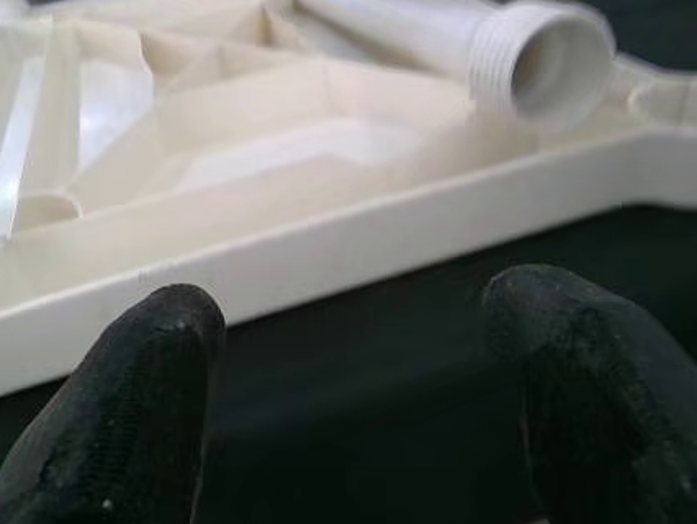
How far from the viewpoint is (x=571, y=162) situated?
0.754 feet

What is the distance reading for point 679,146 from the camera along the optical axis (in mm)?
232

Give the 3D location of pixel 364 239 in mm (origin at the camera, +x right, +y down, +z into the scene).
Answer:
(5, -7, 226)

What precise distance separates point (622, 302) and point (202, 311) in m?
0.054

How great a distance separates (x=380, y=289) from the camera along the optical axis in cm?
23.8

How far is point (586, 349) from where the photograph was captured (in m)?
0.075

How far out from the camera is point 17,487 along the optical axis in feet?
0.195

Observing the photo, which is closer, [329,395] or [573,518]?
[573,518]

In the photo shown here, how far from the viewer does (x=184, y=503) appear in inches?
3.06

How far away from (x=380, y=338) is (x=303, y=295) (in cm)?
3.0

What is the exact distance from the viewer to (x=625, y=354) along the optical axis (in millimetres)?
72

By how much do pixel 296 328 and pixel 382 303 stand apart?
3.1 cm

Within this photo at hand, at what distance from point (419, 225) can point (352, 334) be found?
43mm

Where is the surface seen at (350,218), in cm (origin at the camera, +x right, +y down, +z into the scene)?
(0.1, -1.4, 22.0)

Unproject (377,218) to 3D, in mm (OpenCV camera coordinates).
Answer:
(9, -14, 222)

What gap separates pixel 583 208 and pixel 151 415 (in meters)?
0.206

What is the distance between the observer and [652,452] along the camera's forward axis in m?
0.064

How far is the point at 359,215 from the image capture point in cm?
22.0

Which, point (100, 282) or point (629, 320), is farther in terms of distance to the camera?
point (100, 282)

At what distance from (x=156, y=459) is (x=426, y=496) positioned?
0.179 m

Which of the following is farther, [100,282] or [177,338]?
[100,282]
